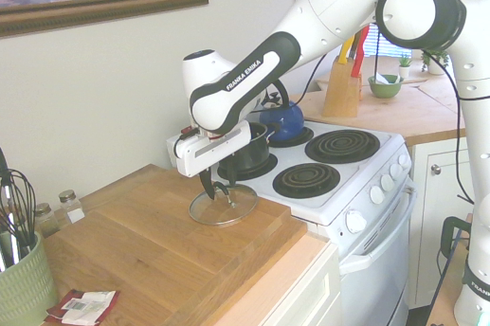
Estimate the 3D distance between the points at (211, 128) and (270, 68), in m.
0.165
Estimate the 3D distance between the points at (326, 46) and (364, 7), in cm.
9.2
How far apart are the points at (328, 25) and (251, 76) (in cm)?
15.5
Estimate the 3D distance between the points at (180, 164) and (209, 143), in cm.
7.9
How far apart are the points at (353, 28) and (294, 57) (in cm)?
10.7
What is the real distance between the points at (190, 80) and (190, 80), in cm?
0.2
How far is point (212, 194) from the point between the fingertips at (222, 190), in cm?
4.1
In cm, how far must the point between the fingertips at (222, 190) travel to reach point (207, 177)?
7.9
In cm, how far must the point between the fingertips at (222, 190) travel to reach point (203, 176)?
8.4
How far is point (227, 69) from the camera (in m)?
0.769
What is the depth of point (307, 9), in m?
0.619
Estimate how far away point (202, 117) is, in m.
0.694
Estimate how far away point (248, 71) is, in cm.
64.6
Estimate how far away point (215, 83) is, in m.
0.676
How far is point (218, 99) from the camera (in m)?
0.675
